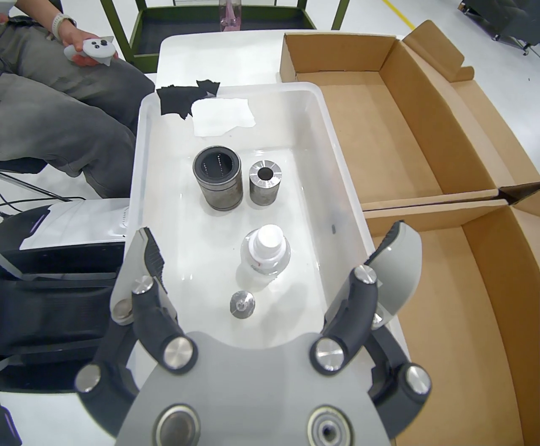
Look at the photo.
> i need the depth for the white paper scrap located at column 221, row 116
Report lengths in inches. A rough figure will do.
~10in.
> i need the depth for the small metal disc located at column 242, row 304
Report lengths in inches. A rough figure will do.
~7in.
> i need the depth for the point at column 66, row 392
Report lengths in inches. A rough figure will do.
~14in.
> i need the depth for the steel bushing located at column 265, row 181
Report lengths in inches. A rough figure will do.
~9in.
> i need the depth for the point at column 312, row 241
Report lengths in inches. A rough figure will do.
~10in.
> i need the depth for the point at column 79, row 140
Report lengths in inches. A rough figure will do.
~17in.
